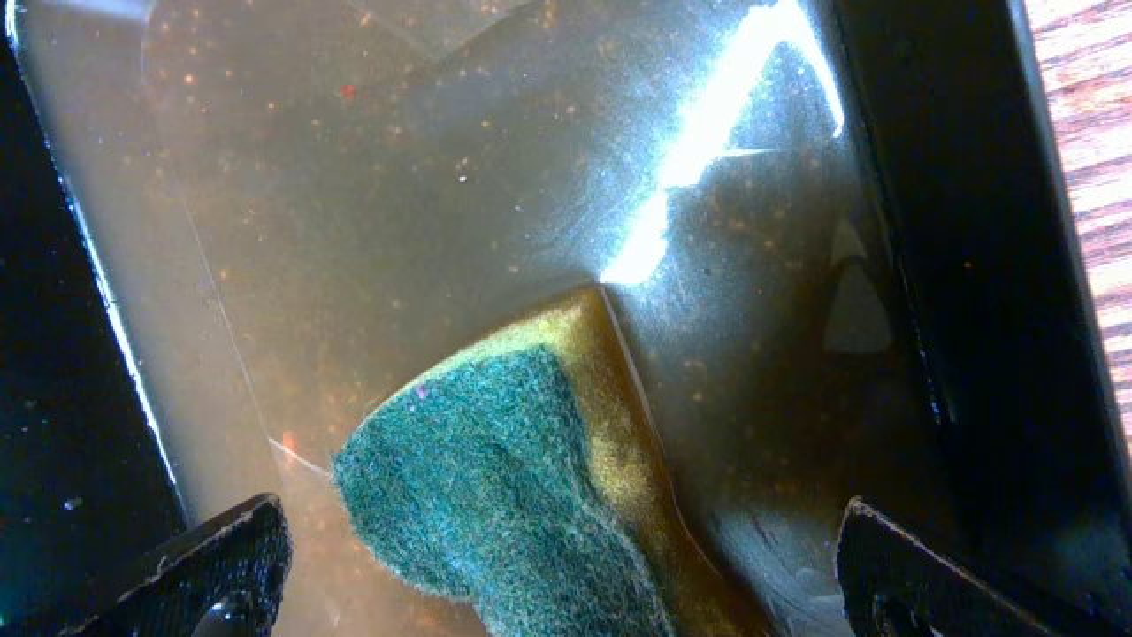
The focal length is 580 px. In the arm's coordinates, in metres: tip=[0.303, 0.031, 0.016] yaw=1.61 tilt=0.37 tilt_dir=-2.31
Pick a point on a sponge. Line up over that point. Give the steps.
Sponge: at (504, 487)
Going straight down, the gripper lands at: (572, 502)
Gap right in the image ≈ -0.012 m
Gap up in the image ≈ 0.001 m
Image right, in the arm's axes = (cos(yaw), sin(yaw)) = (cos(1.61), sin(1.61)) = (-0.039, 0.999)
Image up, in the arm's axes = (-sin(yaw), cos(yaw)) = (-0.999, -0.039)
Move = gap right × image right + gap up × image up = -0.012 × (-0.039, 0.999) + 0.001 × (-0.999, -0.039) = (-0.001, -0.012) m
New position = tip + move = (0.303, 0.031) + (-0.001, -0.012) = (0.302, 0.019) m
Distance to move = √((-0.001)² + (-0.012)²) = 0.012 m
Lined up before moving (within 0.02 m)? 0.012 < 0.02, so yes
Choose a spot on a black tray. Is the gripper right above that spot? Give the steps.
Black tray: at (956, 213)
Going straight down, the gripper lands at: (572, 502)
Gap right in the image ≈ 0.052 m
Gap up in the image ≈ 0.052 m
Image right, in the arm's axes = (cos(yaw), sin(yaw)) = (cos(1.61), sin(1.61)) = (-0.039, 0.999)
Image up, in the arm's axes = (-sin(yaw), cos(yaw)) = (-0.999, -0.039)
Move = gap right × image right + gap up × image up = 0.052 × (-0.039, 0.999) + 0.052 × (-0.999, -0.039) = (-0.054, 0.050) m
New position = tip + move = (0.303, 0.031) + (-0.054, 0.050) = (0.249, 0.081) m
Distance to move = √((-0.054)² + 0.050²) = 0.074 m
Lined up (within 0.02 m)? 0.074 ≥ 0.02, so no
